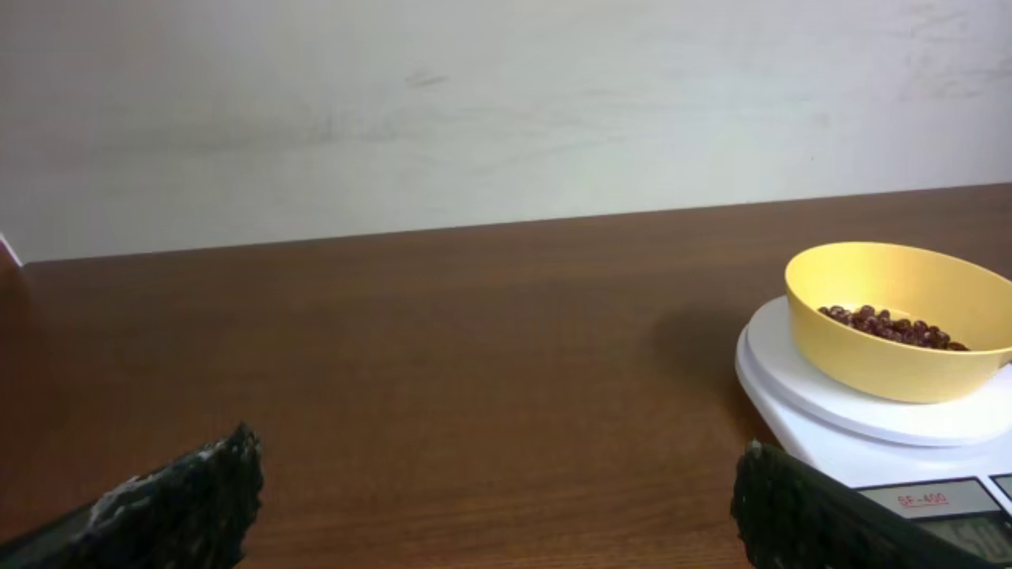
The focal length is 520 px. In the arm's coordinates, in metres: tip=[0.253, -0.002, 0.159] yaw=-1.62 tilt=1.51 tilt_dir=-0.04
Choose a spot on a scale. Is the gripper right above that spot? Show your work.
Scale: at (922, 455)
Spot straight below the gripper: below the picture
Gap right in the picture ≈ 0.207 m
Gap up in the picture ≈ 0.122 m
Picture right, in the arm's axes = (cos(yaw), sin(yaw)) = (cos(-1.62), sin(-1.62)) = (-0.049, -0.999)
Picture up, in the arm's axes = (-sin(yaw), cos(yaw)) = (0.999, -0.049)
Move = gap right × picture right + gap up × picture up = 0.207 × (-0.049, -0.999) + 0.122 × (0.999, -0.049) = (0.112, -0.213) m
Target = tip + move = (0.253, -0.002) + (0.112, -0.213) = (0.365, -0.215) m
Length of the move = √(0.112² + (-0.213)²) = 0.241 m
Lined up (within 0.02 m)? 0.241 ≥ 0.02, so no
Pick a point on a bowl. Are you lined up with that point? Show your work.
Bowl: at (922, 283)
Spot straight below the gripper: below the picture
Gap right in the picture ≈ 0.260 m
Gap up in the picture ≈ 0.219 m
Picture right, in the arm's axes = (cos(yaw), sin(yaw)) = (cos(-1.62), sin(-1.62)) = (-0.049, -0.999)
Picture up, in the arm's axes = (-sin(yaw), cos(yaw)) = (0.999, -0.049)
Move = gap right × picture right + gap up × picture up = 0.260 × (-0.049, -0.999) + 0.219 × (0.999, -0.049) = (0.206, -0.270) m
Target = tip + move = (0.253, -0.002) + (0.206, -0.270) = (0.459, -0.272) m
Length of the move = √(0.206² + (-0.270)²) = 0.340 m
Lined up (within 0.02 m)? 0.340 ≥ 0.02, so no
